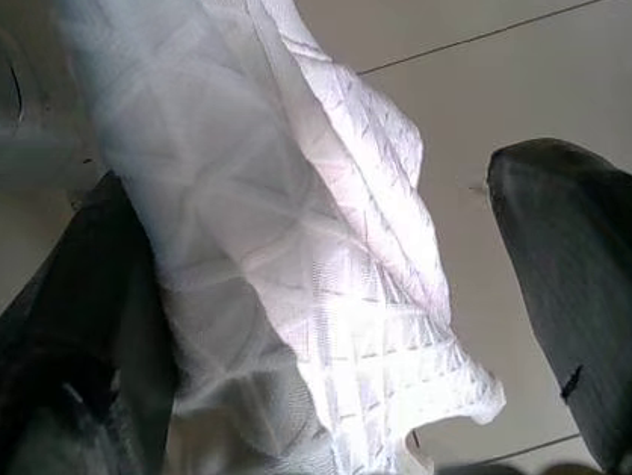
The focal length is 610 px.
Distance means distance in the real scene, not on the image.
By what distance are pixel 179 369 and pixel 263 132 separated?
0.098 ft

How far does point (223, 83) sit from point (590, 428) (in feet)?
0.20

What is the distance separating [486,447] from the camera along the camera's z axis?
665 millimetres

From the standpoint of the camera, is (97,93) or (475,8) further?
(475,8)

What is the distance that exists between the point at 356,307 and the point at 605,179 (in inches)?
1.43

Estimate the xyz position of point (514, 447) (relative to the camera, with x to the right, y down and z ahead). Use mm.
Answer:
(212, 223, 657)

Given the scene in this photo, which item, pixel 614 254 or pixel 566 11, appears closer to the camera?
pixel 614 254

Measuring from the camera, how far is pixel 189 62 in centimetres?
6.7

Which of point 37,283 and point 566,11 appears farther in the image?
point 566,11

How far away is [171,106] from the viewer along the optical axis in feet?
0.22

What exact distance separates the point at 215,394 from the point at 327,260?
0.02 metres

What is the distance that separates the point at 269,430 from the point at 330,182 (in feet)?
0.15

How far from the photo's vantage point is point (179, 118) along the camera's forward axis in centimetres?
6.7

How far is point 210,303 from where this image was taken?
0.07 meters

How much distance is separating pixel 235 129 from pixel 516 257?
47mm

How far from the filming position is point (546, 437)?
0.65m

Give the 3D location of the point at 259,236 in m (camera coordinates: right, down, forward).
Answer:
(-0.007, 0.000, 0.071)

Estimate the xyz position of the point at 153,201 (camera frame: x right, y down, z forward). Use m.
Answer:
(-0.018, -0.004, 0.066)

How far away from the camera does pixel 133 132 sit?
0.07m

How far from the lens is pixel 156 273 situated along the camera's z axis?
67 mm

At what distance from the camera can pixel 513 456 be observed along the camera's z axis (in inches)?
25.84
